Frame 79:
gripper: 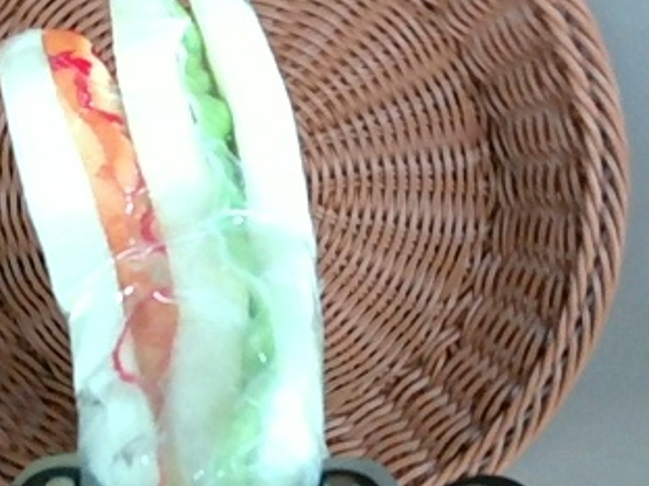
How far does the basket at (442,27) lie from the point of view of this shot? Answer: About 316 mm from the camera.
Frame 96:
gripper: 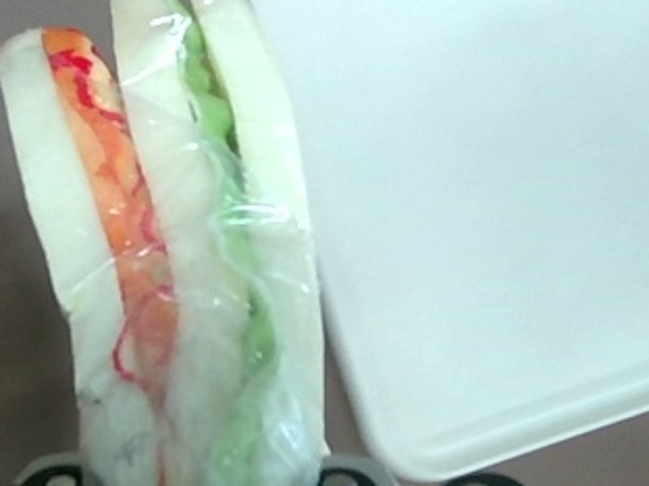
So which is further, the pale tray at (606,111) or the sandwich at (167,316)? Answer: The pale tray, I'd say.
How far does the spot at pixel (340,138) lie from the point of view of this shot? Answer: I'd estimate 367 mm.
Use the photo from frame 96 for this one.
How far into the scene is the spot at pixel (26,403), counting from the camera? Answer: 378 mm or so.
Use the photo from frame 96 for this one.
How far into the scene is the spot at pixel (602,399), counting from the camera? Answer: It's roughly 407 mm from the lens.
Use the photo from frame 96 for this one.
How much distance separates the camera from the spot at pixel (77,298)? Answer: About 135 mm.
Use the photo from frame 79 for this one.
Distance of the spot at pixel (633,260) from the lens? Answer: 354 mm from the camera.
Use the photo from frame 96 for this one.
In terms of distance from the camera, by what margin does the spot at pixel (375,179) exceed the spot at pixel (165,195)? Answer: The gap is 237 mm.
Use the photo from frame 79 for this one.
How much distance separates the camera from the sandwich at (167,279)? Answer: Approximately 134 mm.
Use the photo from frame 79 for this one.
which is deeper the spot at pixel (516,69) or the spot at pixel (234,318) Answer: The spot at pixel (516,69) is farther.
